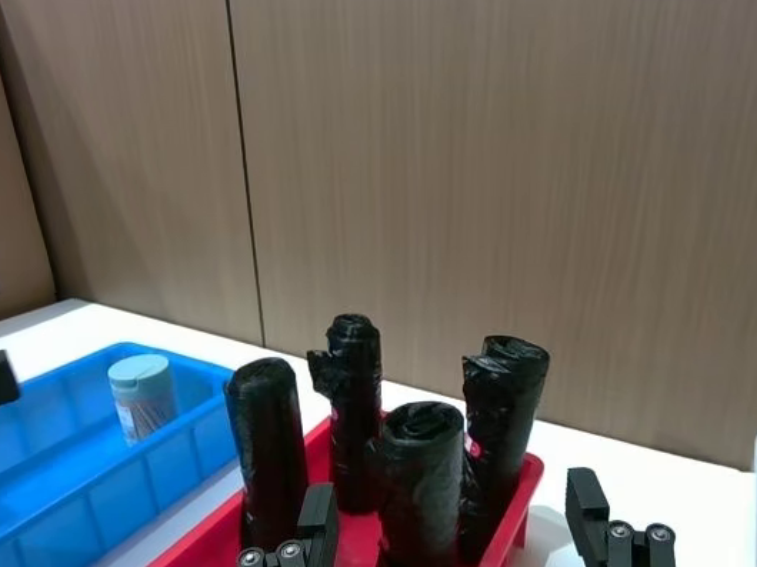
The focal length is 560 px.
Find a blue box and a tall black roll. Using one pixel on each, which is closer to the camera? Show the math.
Blue box: pixel (67, 437), depth ≈ 52.5 cm
Tall black roll: pixel (420, 443), depth ≈ 27.7 cm
Compare the depths: 27.7 < 52.5
Answer: tall black roll
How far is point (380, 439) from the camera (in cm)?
28.5
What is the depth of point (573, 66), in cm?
46.9
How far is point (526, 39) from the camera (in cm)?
47.7
